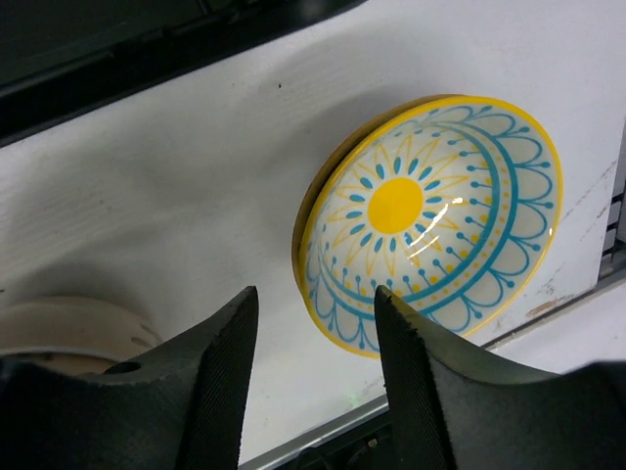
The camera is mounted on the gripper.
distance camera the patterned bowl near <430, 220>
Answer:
It's 0.207 metres away.
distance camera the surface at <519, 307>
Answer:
It's 0.322 metres away.
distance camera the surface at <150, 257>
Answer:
It's 0.195 metres away.
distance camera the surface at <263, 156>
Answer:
It's 0.188 metres away.
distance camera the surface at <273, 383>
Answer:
It's 0.270 metres away.
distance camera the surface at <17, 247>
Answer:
It's 0.173 metres away.
